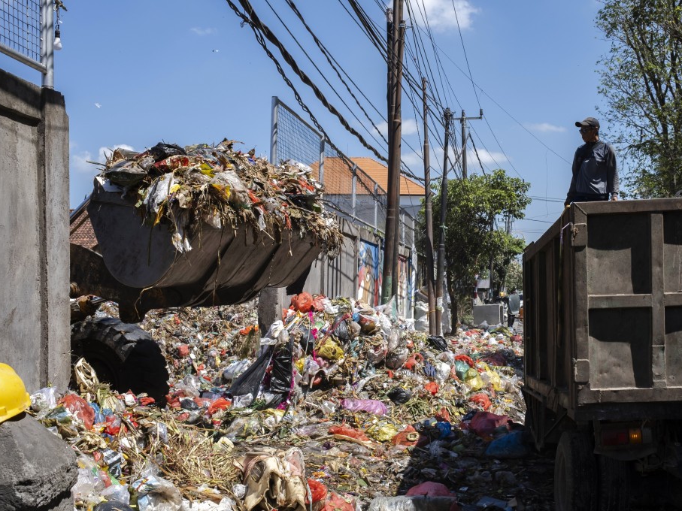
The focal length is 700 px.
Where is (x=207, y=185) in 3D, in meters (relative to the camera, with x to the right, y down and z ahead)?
(-0.93, -0.49, 4.84)

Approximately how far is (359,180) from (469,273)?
11468 millimetres

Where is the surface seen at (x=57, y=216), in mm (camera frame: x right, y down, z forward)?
(-2051, -280, 5038)

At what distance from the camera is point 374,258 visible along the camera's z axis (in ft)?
56.1

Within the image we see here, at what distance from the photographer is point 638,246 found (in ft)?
13.7

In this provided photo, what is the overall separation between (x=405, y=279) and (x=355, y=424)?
54.0 ft

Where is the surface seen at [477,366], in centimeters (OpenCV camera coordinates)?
(224, 182, 1142)

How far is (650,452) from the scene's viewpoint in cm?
405

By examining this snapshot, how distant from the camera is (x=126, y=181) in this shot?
482 cm

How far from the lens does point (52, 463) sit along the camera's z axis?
3.60 m

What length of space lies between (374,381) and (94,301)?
4.03 metres

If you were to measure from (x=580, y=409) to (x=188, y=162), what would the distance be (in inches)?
123

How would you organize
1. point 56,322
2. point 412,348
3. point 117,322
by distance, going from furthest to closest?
point 412,348, point 117,322, point 56,322

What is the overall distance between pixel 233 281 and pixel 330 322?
4249mm

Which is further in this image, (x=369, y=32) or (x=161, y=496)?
(x=369, y=32)

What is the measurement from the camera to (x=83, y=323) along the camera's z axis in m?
6.97

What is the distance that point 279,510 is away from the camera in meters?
4.65

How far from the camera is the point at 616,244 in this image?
416 cm

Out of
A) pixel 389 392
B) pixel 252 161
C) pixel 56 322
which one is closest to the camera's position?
pixel 56 322

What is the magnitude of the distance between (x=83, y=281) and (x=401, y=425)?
4040 millimetres

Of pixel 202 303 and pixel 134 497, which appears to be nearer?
pixel 134 497

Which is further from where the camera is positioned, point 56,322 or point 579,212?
point 56,322

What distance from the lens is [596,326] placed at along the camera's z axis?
411cm
